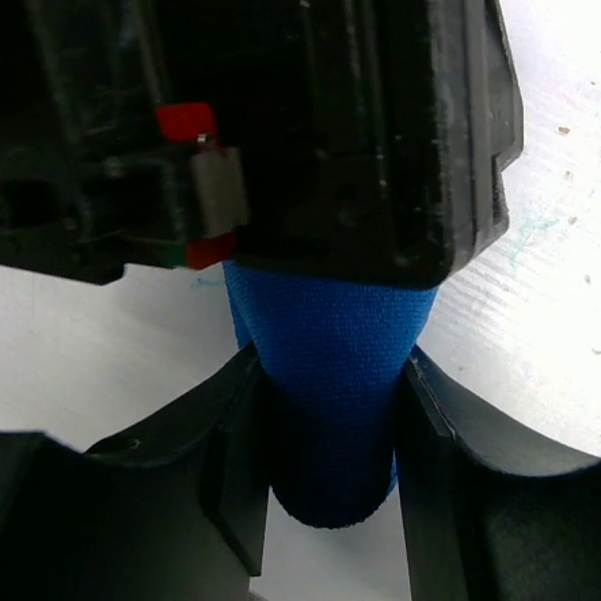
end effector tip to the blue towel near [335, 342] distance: 0.041 metres.
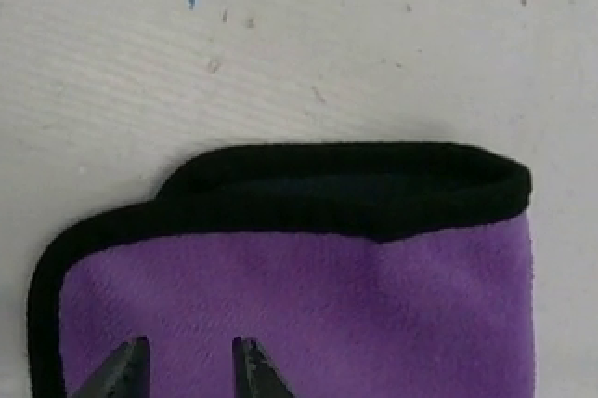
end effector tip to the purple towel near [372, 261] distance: 0.095 metres.
